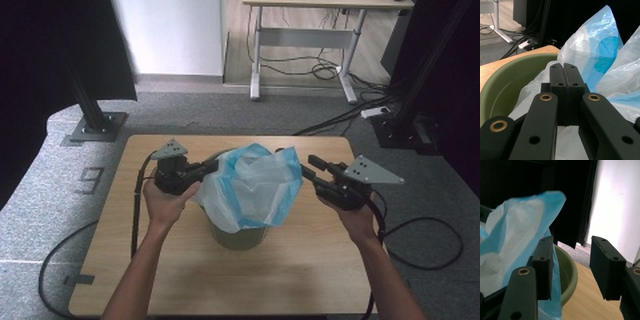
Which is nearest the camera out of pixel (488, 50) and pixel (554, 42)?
pixel (488, 50)
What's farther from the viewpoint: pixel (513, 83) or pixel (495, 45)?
pixel (495, 45)
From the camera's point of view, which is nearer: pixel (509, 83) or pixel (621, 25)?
pixel (509, 83)
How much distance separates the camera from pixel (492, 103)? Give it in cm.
17.1
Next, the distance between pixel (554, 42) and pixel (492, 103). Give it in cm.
176.0
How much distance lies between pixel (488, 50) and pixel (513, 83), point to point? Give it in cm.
156.7
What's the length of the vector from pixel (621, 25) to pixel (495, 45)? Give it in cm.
135.7
